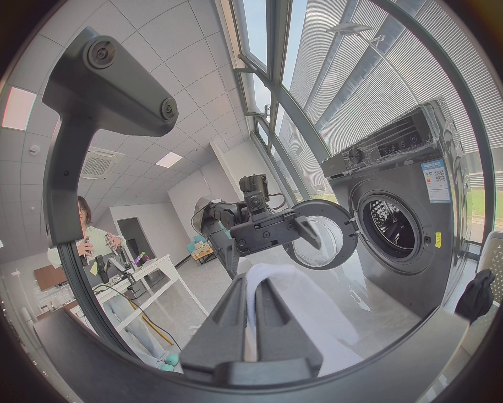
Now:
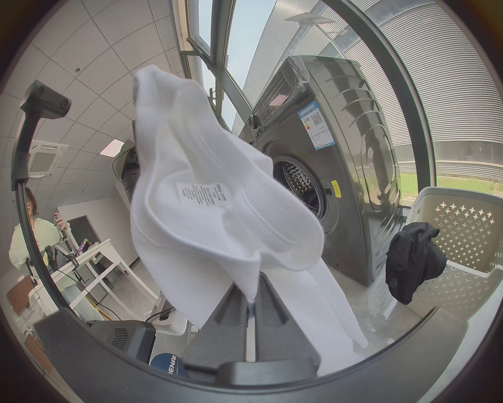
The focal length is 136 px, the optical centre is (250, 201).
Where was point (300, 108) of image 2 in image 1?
[425, 161]
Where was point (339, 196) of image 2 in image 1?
[438, 246]
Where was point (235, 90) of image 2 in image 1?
[294, 107]
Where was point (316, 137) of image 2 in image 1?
[434, 191]
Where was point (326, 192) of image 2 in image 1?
[424, 239]
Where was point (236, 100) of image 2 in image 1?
[296, 118]
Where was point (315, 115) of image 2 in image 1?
[439, 172]
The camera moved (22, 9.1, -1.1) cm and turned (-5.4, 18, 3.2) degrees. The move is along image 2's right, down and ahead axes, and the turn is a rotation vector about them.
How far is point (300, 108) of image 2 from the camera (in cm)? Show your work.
Match in image 1: (425, 161)
Lens distortion: too large to triangulate
Depth by eye ~ 28.7 cm
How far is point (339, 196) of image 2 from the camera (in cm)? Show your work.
Match in image 1: (438, 246)
Lens distortion: too large to triangulate
Depth by eye ~ 34.4 cm
